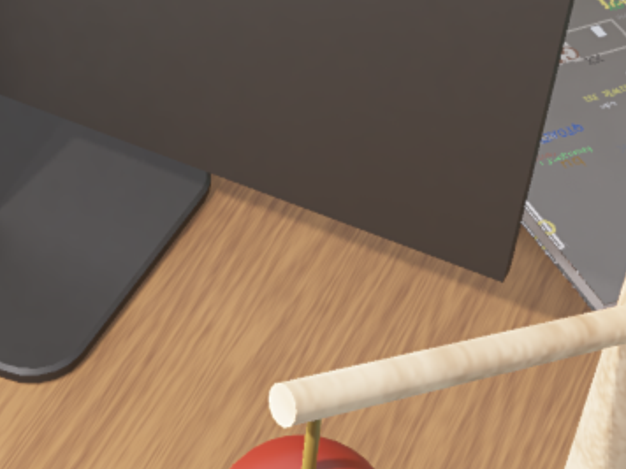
- nearer the camera, the spot at column 88, row 308 or the spot at column 586, row 325: spot at column 586, row 325
- nearer the camera, the spot at column 349, row 260 or the spot at column 327, row 209: spot at column 327, row 209
- distance from camera to the spot at column 315, row 230 (m): 0.776
- the spot at column 67, row 318 depth value (m): 0.711
